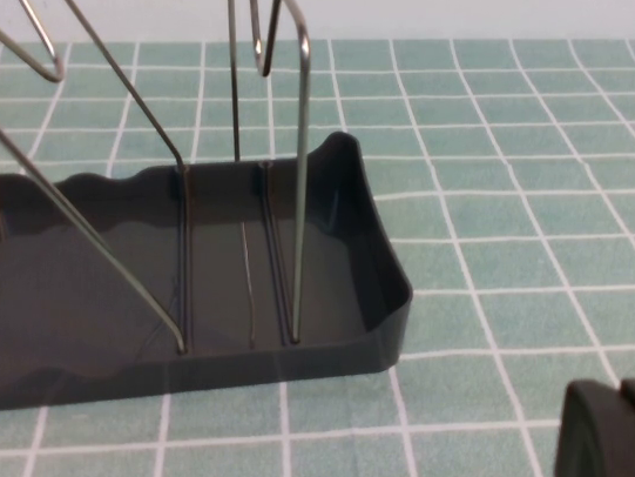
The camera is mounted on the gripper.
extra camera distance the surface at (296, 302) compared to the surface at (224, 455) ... 5.8 cm.
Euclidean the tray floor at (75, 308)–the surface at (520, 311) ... 22.2 cm.
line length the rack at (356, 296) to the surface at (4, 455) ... 17.3 cm.
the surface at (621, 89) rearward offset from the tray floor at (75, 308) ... 18.3 cm.
